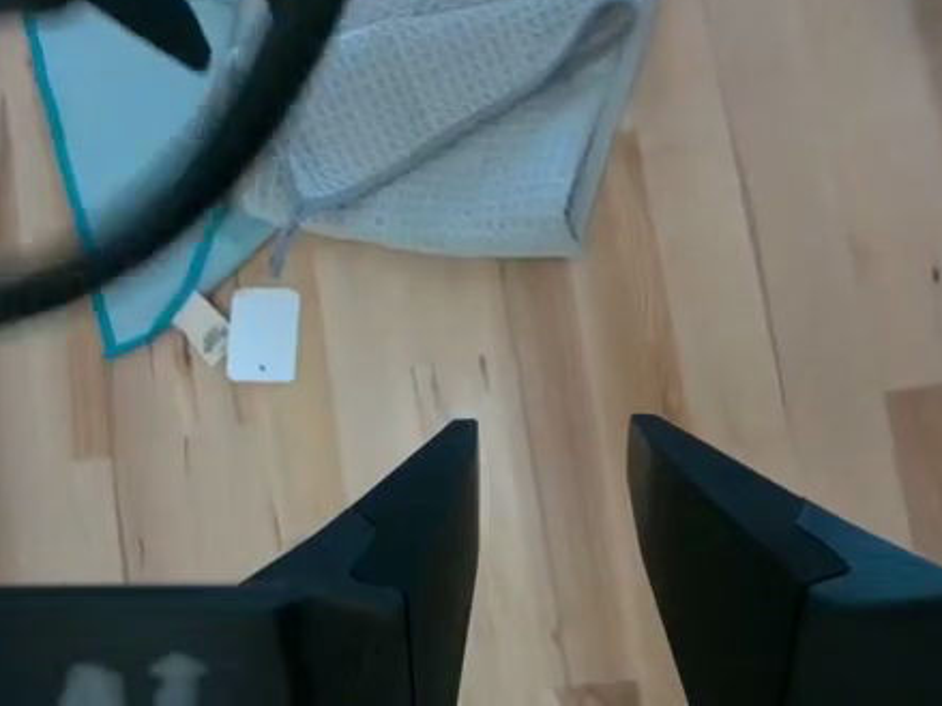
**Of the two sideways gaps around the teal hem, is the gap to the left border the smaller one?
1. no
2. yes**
2. yes

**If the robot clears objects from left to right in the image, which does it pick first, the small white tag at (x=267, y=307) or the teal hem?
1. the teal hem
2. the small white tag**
1. the teal hem

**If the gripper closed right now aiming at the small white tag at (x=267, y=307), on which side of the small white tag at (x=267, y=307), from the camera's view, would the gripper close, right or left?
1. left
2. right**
2. right

